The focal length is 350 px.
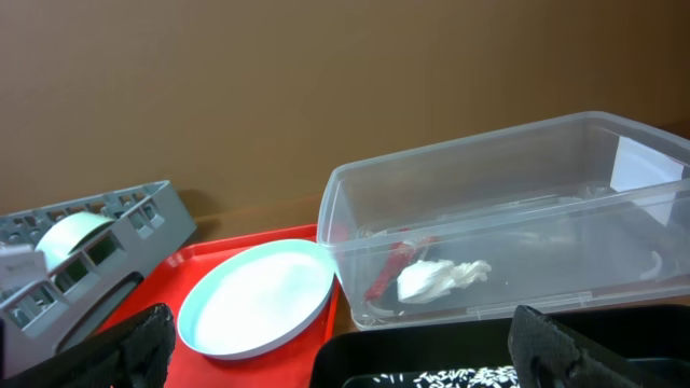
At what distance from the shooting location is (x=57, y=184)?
27.72 inches

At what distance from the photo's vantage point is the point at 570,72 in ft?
1.703

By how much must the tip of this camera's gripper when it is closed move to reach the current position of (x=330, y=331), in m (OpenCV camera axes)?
(-0.010, 0.094, 0.229)

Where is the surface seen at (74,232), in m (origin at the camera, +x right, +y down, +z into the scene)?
(-0.348, 0.051, 0.452)

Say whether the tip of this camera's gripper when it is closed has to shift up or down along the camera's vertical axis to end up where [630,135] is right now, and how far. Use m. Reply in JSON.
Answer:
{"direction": "up", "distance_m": 0.091}

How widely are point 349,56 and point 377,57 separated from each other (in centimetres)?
4.3

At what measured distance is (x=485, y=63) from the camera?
523mm

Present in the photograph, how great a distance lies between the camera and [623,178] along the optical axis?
0.359 meters

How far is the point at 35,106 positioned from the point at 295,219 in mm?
528

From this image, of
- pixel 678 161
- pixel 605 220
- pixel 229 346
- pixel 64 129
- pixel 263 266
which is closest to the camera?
pixel 605 220

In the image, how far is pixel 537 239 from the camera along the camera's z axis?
272 mm

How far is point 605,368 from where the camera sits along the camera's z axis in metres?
0.062

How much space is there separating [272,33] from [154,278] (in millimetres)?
404

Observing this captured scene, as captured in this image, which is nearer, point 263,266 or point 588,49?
point 263,266

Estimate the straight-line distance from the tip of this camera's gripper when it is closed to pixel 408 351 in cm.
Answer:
20.5

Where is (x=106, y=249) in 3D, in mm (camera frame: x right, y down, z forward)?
(-321, 77, 472)

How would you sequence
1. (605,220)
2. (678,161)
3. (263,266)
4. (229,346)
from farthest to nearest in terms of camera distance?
(263,266) > (229,346) > (678,161) > (605,220)

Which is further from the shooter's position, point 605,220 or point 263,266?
point 263,266

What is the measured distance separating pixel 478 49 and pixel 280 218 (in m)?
0.406

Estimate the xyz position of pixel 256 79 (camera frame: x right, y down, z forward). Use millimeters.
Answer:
(-140, -185, 568)

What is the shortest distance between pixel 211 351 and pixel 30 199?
26.56 inches

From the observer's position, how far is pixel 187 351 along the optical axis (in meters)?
0.363

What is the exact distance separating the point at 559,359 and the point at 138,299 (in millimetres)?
517

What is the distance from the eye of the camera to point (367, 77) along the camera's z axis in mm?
549

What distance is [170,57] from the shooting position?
1.864ft

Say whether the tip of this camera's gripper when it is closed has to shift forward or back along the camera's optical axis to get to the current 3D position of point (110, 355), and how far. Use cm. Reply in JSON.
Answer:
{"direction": "back", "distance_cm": 2.6}

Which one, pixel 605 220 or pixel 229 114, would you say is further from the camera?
pixel 229 114
